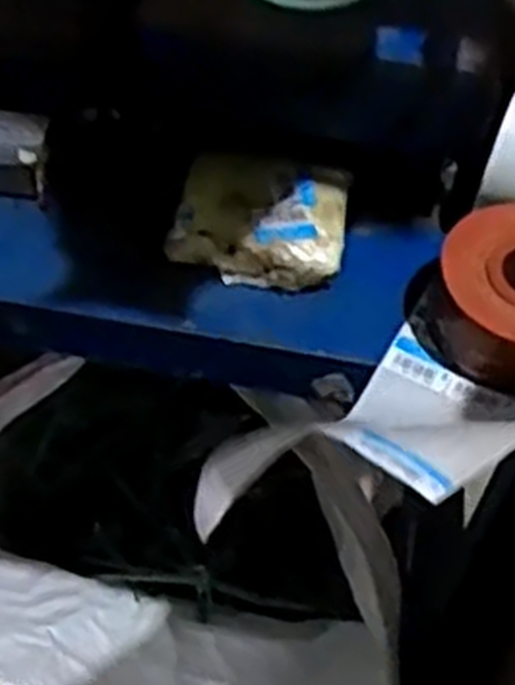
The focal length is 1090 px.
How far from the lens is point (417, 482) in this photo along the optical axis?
1.200 ft

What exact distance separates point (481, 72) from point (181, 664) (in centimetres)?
54.1

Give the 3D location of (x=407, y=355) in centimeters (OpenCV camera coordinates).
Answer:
(8.2, 0.7, 61.0)

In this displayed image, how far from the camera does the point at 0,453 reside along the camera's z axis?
106.8cm

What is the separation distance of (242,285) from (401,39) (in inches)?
6.38

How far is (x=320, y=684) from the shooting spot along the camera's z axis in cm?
92.1

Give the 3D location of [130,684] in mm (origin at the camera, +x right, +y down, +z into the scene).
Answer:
(-101, 270, 858)

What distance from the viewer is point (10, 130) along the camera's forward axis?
0.651 metres

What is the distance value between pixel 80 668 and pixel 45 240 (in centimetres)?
39.4

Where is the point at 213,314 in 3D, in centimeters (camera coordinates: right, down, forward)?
(-2.5, -1.6, 62.4)

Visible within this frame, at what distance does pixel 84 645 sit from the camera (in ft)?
2.900

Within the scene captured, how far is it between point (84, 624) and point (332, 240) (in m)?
0.448

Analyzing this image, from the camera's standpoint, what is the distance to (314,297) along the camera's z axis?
64.2 centimetres

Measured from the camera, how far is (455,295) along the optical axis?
0.584 m

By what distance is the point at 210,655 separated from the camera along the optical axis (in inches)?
36.38

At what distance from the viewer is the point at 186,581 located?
0.967 metres

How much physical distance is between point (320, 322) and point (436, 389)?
7.9 cm
